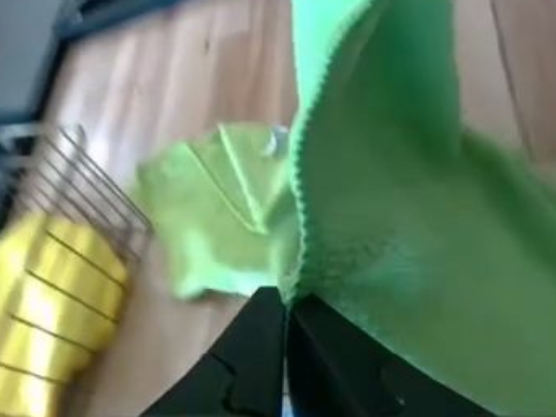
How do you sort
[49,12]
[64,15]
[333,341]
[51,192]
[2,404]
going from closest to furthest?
1. [333,341]
2. [2,404]
3. [51,192]
4. [64,15]
5. [49,12]

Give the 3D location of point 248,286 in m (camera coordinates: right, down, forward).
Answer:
(-0.021, 0.055, 0.368)

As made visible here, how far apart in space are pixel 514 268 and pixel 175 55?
0.417m

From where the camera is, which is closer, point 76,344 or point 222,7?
point 76,344

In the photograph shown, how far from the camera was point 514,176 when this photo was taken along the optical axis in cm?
33.0

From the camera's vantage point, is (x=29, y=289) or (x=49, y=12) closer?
(x=29, y=289)

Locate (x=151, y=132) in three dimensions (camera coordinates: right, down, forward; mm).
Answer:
(-129, -77, 526)

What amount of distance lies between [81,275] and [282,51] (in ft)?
0.896

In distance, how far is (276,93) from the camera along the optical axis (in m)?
0.475

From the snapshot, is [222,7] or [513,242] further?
[222,7]

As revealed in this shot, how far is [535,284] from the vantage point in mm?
290

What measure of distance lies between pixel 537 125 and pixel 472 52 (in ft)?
0.276

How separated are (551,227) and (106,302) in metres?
0.315

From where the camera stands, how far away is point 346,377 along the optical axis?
0.068m

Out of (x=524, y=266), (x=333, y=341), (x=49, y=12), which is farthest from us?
(x=49, y=12)

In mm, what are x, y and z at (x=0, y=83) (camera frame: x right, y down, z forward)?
(-1435, -645, 2624)

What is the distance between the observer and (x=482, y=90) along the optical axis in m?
0.386

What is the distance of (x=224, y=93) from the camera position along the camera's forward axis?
0.505 m

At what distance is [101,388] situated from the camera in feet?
1.311

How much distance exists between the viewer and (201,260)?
39.0 cm

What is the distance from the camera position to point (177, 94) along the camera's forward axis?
53.7 cm

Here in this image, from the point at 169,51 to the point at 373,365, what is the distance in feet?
1.844

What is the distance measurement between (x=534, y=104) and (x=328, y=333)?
0.337 meters
